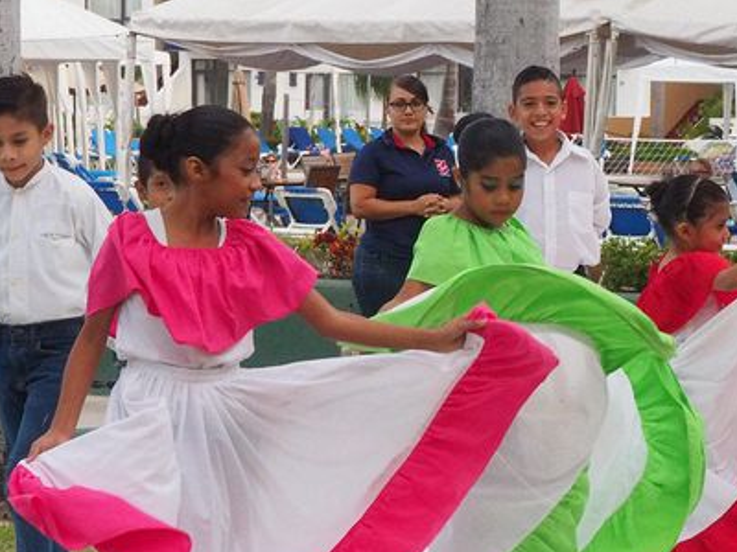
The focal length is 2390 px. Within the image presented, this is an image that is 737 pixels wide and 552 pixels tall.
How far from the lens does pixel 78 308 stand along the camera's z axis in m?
6.85

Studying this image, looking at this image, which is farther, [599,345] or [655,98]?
[655,98]

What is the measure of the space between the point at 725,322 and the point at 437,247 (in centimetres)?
126

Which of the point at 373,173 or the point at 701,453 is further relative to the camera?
the point at 373,173

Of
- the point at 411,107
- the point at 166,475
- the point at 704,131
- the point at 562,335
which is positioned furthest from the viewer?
the point at 704,131

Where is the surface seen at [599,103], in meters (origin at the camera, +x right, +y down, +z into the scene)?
(2.16, -1.62, 22.37)

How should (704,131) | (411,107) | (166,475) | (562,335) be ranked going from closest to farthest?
(166,475), (562,335), (411,107), (704,131)

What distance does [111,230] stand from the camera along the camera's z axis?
213 inches

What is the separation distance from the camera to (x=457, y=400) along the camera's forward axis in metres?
5.95

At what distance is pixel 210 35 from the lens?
2424 centimetres

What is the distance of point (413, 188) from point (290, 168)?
26.7 m

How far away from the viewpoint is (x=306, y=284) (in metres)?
5.43

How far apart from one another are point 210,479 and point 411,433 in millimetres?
649

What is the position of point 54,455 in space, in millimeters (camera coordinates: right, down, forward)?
(-679, 390, 5216)

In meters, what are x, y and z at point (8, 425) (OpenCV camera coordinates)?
(-1.05, 0.44, 7.02)

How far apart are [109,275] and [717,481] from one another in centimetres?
254

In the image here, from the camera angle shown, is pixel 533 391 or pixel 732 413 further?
pixel 732 413

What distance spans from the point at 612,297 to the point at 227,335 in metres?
1.32

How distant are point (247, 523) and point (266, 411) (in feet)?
0.86

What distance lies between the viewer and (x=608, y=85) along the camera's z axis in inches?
875

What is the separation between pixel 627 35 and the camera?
72.9ft

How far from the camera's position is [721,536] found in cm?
721

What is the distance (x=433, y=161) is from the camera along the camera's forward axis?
947 cm
